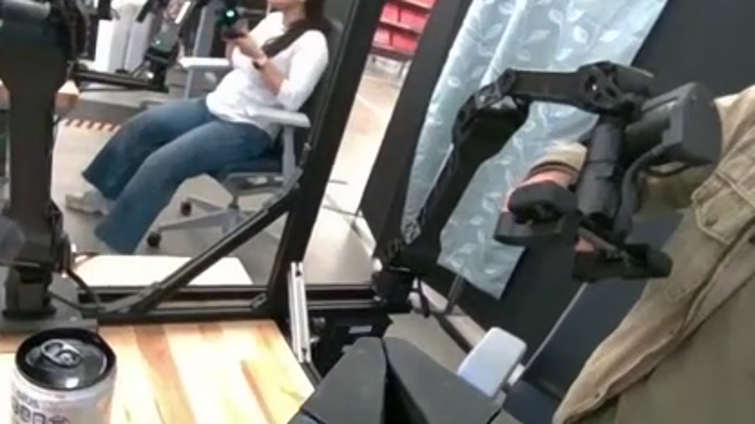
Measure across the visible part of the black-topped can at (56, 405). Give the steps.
Actual size: about 5.3 cm
Opposite edges: (11, 405), (109, 405)
Size in the image = 109 - 11 = 98 px
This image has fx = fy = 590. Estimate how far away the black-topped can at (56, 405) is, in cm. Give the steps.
Distance from the camera = focal length * actual size / size in the image = 590 * 5.3 / 98 = 31.9 cm
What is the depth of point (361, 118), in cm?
440.9
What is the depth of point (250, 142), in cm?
227.8
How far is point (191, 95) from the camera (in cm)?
249.6
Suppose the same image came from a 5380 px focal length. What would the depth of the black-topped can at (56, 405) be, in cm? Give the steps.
Distance from the camera = focal length * actual size / size in the image = 5380 * 5.3 / 98 = 291.0 cm
